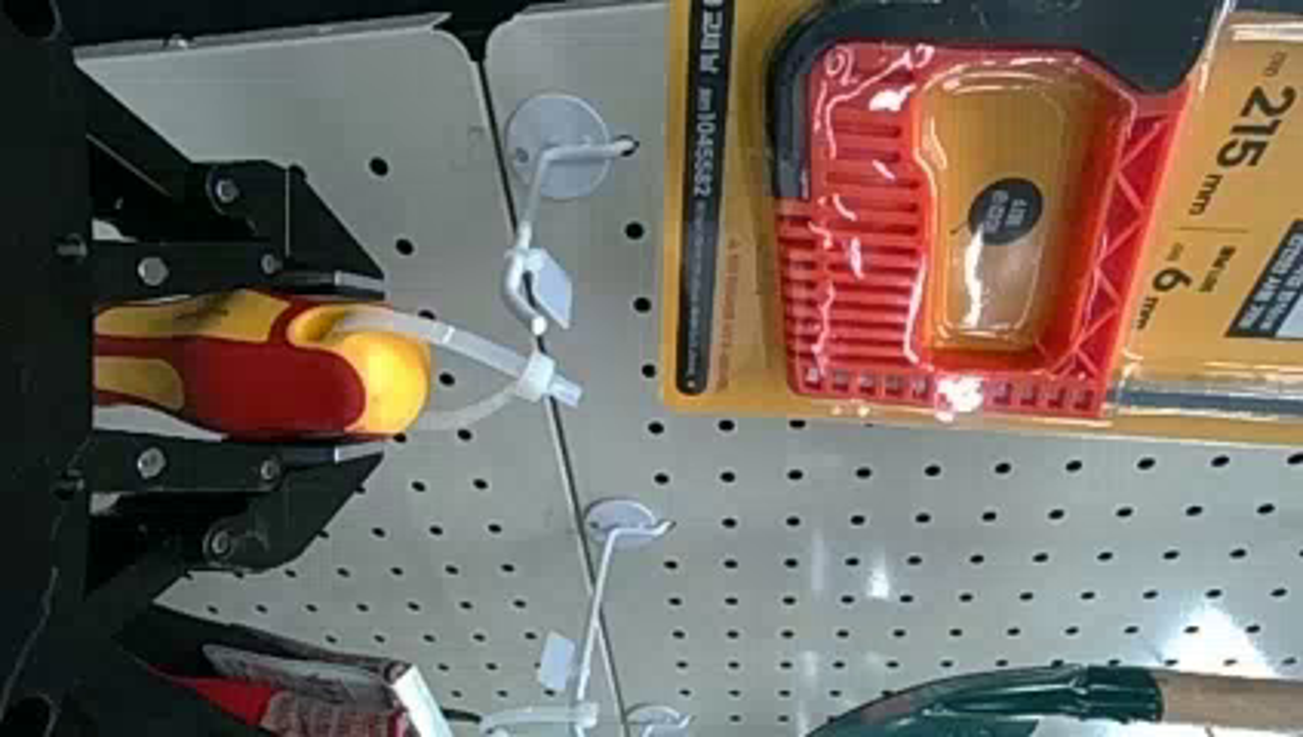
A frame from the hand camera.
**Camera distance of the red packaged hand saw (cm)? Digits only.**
13.7

